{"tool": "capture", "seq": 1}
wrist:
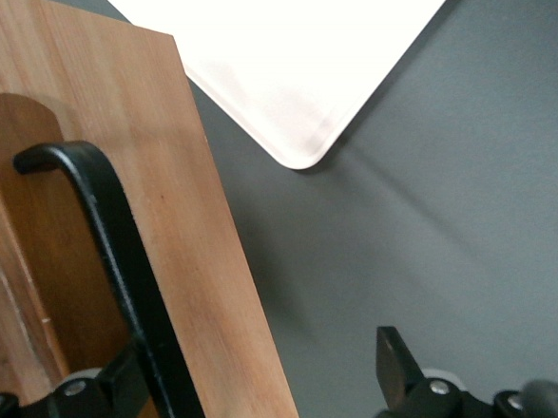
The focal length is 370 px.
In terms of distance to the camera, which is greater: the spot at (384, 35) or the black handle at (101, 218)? spot at (384, 35)
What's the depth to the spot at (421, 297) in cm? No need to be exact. 34
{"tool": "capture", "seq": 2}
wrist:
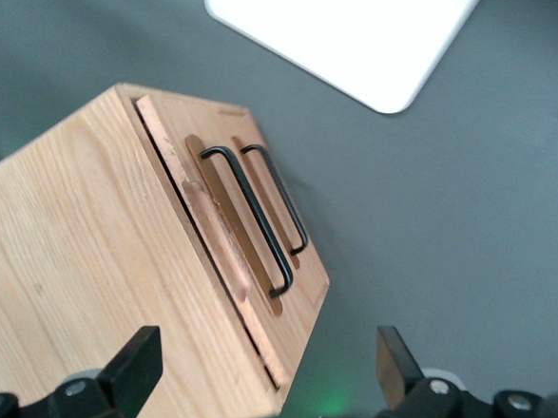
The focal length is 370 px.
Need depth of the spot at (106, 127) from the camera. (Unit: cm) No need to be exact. 33
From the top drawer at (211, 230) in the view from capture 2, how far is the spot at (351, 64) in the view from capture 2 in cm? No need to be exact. 38
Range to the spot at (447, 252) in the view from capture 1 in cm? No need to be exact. 32
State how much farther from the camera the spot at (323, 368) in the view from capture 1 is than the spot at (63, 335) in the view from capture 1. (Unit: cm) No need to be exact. 29
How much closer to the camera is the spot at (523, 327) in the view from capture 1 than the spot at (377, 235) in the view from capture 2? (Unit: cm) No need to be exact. 31
